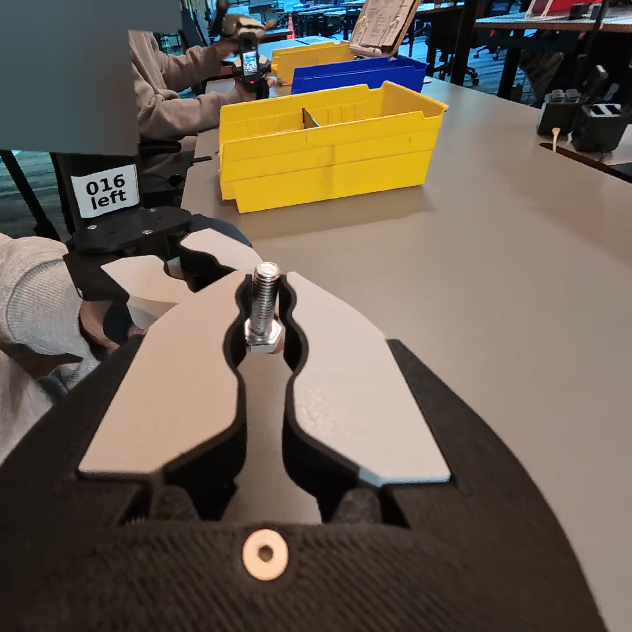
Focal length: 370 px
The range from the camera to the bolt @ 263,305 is 0.137 m.
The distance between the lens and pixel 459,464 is 0.072 m.
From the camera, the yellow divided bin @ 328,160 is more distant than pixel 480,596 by 0.422 m.
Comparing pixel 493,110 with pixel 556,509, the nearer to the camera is pixel 556,509.
